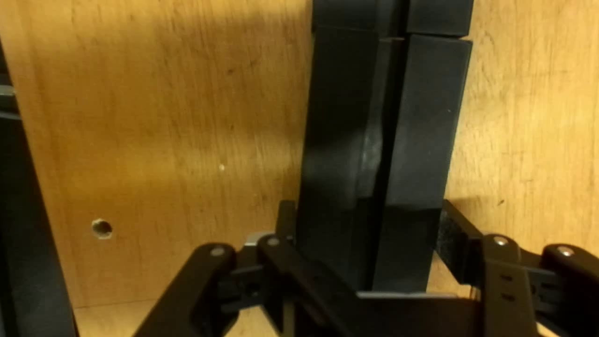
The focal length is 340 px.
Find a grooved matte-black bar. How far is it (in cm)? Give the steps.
Position in the image: (437, 57)
Edges: (391, 161), (448, 169)
Apparent size = √((448 - 391)² + (169 - 161)²) = 58 px
Real size ≈ 2.6 cm
Depth = focal length × real size / apparent size = 340 × 2.6 / 58 = 15.2 cm
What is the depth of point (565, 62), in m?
0.155
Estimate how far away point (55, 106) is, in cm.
15.8
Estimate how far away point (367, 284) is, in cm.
17.0
